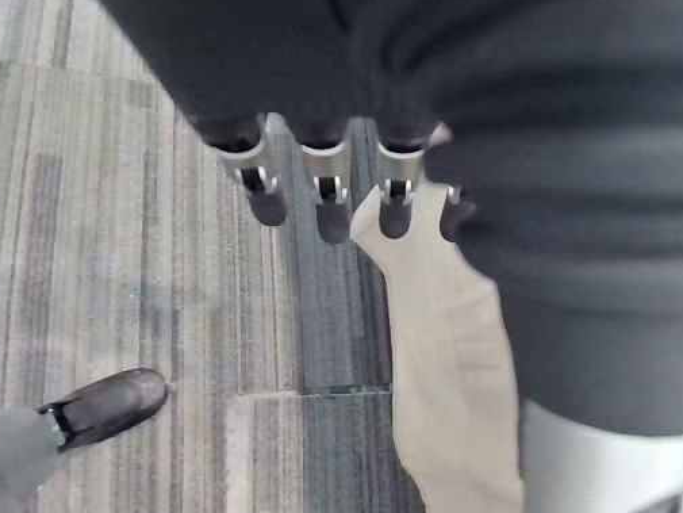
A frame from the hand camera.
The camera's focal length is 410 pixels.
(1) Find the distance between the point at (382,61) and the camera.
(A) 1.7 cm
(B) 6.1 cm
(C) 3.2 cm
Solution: B
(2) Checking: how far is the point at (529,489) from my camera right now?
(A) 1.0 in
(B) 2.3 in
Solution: B
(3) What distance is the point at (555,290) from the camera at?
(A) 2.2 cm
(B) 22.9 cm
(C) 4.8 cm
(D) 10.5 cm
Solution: C
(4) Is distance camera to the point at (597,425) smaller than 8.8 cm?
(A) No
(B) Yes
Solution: B
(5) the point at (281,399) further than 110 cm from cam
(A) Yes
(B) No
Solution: B
